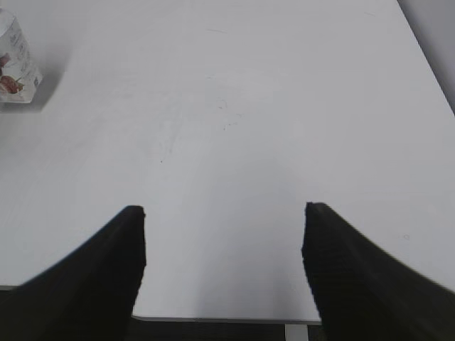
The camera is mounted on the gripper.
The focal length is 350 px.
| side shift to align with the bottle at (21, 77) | Left by 23 cm |
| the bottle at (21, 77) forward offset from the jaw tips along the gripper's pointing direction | 32 cm |
